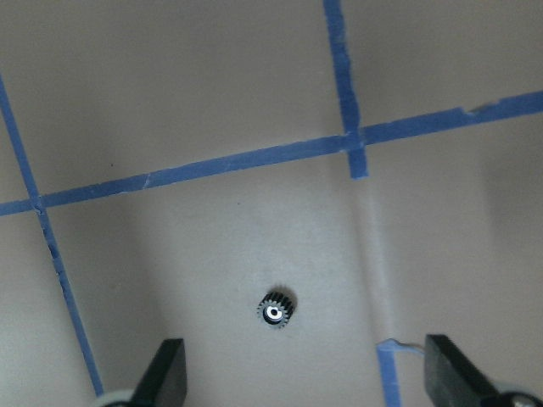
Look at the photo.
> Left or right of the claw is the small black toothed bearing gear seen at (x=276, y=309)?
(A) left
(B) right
A
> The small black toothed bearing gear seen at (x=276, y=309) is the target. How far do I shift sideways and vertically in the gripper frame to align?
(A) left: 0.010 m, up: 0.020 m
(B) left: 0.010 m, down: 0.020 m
B
